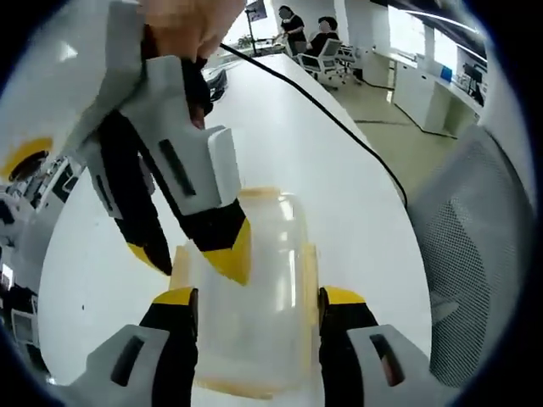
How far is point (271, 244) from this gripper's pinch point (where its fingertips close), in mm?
93

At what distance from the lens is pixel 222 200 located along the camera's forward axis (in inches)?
2.94

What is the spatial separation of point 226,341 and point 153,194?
30.6cm

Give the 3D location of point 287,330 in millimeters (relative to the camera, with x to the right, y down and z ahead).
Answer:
(20, 131, 155)

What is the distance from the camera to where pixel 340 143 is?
0.305 meters

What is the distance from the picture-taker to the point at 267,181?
279mm

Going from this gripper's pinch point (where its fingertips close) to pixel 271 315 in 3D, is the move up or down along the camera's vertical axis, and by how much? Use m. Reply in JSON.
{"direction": "down", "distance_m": 0.068}

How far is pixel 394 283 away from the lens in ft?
0.512

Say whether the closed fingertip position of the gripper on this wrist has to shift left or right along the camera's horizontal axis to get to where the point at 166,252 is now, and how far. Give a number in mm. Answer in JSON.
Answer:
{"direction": "left", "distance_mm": 76}

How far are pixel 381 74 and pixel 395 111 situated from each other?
1137 millimetres

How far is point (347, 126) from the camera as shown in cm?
33.6

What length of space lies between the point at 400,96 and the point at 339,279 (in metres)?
2.909

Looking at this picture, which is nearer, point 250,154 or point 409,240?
point 409,240

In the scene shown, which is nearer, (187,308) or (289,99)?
(187,308)

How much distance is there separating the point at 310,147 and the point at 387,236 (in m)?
0.204

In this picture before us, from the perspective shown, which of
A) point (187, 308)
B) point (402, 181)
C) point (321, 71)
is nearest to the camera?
point (187, 308)

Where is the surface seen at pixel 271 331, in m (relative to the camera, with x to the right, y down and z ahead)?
(0.004, 0.134, 0.157)

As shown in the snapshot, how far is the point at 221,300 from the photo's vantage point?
0.185 m

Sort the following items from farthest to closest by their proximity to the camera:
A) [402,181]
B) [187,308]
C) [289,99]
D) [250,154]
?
[402,181] > [289,99] > [250,154] > [187,308]

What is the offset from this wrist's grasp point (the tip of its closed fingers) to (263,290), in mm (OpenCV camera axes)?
(-2, 45, 62)

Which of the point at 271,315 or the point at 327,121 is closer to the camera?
the point at 271,315

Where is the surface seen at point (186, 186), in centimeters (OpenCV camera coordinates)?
(-3.4, -0.8, 7.0)

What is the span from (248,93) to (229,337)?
0.665m

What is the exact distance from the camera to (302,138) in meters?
0.329

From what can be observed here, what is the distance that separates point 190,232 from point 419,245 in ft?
0.937

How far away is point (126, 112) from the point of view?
47 mm

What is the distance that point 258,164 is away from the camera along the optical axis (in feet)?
1.007
